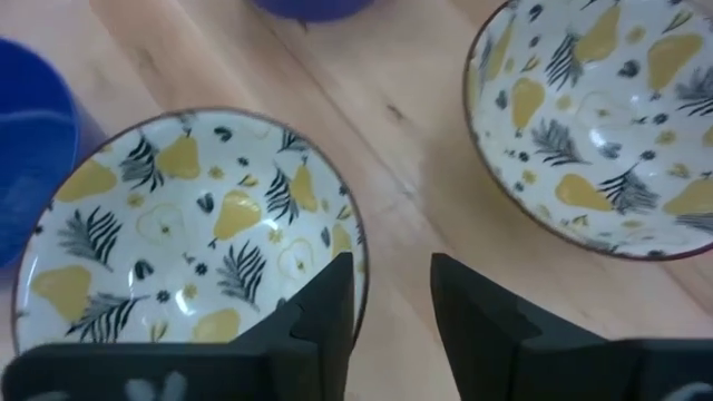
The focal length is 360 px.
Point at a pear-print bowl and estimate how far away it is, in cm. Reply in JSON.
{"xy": [198, 218], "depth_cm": 16.4}
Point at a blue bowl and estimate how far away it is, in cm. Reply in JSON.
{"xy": [50, 133], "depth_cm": 18.7}
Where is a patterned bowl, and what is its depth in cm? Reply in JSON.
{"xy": [587, 77], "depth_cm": 17.9}
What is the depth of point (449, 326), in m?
0.089
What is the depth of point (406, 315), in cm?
16.3
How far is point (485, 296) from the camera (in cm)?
7.5
